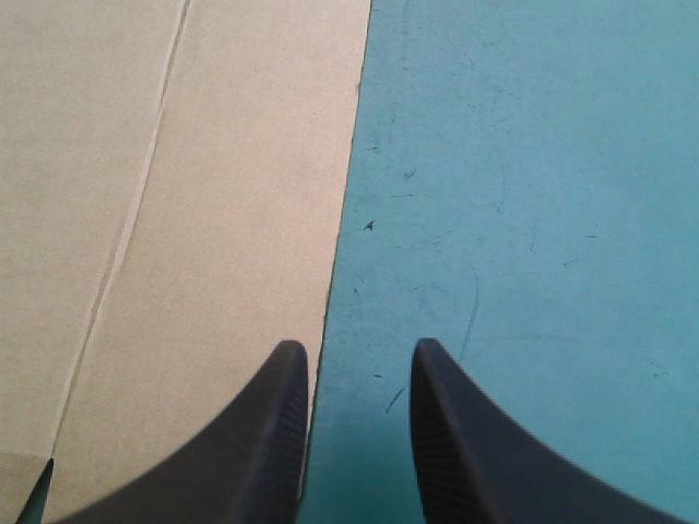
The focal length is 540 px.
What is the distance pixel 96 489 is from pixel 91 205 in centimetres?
12.4

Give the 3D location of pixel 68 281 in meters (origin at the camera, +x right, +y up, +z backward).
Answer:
(-0.125, -0.020, -0.243)

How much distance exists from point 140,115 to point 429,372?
9.03 inches

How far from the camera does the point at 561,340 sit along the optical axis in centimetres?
23.2

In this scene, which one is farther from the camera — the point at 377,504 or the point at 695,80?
the point at 695,80

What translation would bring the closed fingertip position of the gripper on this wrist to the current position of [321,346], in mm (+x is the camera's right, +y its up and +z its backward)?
(-13, -15, -111)

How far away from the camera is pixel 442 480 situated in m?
0.09

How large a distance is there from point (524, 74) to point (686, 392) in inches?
6.52

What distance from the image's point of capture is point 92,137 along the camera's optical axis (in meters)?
0.27

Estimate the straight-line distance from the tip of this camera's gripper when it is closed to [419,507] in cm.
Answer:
11.7

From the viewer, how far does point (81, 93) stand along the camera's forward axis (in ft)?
0.92

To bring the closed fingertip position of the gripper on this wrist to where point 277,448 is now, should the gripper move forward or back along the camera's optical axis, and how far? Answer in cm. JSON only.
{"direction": "back", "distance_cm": 3.9}

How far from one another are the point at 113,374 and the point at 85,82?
15.4 cm

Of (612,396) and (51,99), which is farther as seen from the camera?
(51,99)

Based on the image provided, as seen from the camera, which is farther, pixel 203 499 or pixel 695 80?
pixel 695 80

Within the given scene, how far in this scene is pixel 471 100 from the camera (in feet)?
0.91

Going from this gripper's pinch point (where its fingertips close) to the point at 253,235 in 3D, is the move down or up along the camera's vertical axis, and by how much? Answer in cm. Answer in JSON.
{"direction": "up", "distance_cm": 3.3}

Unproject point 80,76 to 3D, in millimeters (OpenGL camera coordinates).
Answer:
(-140, 83, -284)

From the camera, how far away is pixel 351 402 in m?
0.23

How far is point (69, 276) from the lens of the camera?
243 millimetres

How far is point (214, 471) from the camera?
7.1 centimetres

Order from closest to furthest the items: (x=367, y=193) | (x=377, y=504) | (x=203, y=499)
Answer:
(x=203, y=499) → (x=377, y=504) → (x=367, y=193)

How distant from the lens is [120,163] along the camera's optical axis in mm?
266

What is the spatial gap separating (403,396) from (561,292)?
0.08 meters

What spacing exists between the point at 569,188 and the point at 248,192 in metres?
0.15

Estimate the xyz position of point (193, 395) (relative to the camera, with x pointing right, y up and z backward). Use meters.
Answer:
(-0.064, -0.066, -0.225)

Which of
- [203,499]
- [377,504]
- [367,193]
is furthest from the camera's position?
[367,193]
